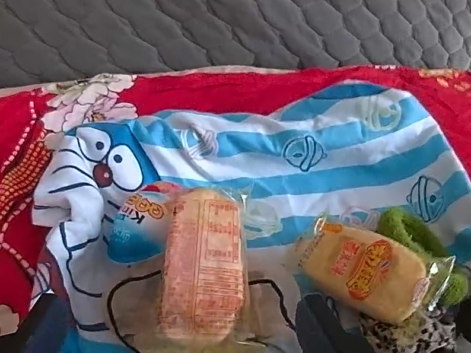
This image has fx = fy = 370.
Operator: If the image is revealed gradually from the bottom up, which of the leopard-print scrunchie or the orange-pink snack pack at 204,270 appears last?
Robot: The orange-pink snack pack
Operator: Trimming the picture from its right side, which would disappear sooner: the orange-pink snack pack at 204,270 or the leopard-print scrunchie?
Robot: The leopard-print scrunchie
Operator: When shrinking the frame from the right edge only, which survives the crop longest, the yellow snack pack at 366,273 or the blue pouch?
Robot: The blue pouch
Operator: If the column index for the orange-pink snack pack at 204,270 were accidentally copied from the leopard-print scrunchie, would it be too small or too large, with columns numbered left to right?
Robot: Too large
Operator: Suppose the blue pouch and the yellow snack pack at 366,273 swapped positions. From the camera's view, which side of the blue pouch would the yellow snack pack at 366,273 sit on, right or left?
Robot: Left
